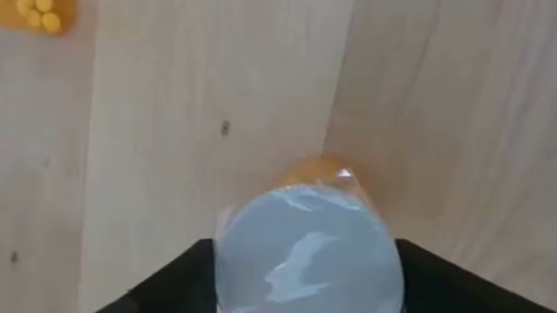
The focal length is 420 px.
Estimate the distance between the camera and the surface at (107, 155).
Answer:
About 0.17 m.
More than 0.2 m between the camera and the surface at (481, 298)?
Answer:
No
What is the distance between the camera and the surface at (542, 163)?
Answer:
The surface at (542, 163) sits about 0.15 m away.
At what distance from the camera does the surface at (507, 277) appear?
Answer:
About 0.15 m.
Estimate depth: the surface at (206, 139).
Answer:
About 0.16 m.
